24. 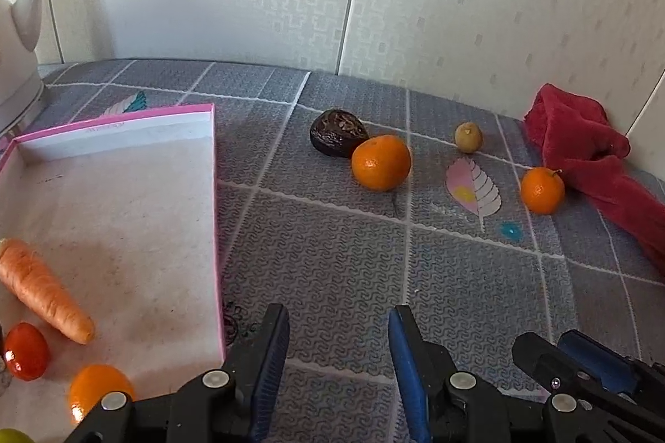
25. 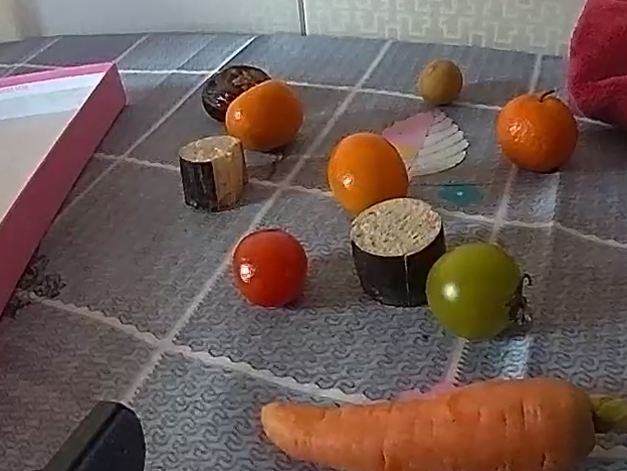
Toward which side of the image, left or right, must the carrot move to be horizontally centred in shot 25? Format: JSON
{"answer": "left"}
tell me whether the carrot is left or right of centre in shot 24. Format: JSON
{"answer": "left"}
